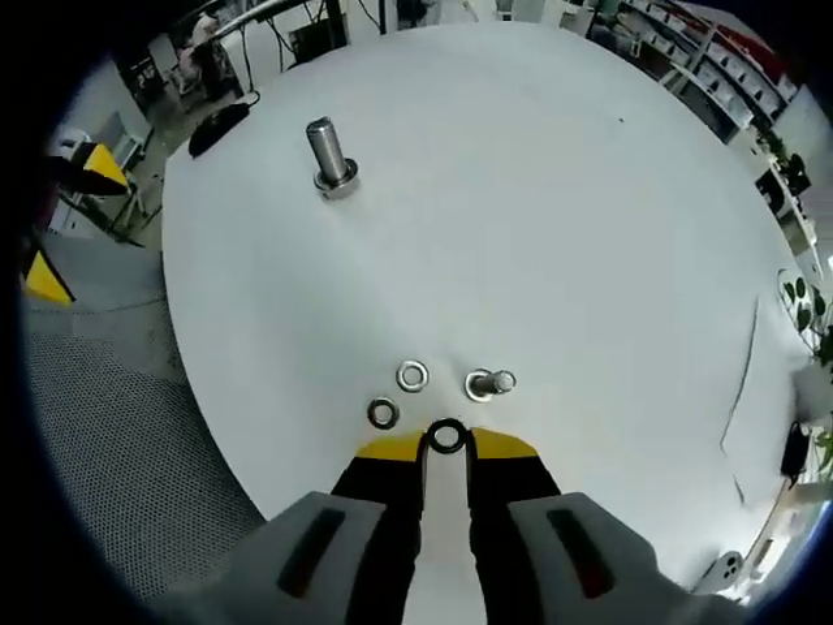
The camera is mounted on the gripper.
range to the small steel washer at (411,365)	16 cm
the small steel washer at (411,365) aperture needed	2 cm
